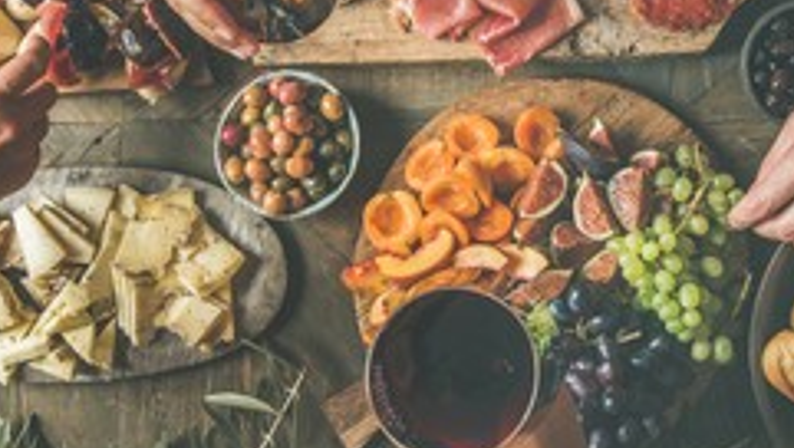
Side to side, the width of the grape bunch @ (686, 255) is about 0.08 meters.
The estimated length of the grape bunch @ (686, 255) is 0.15 meters.
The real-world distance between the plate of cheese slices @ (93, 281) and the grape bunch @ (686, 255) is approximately 0.43 meters.
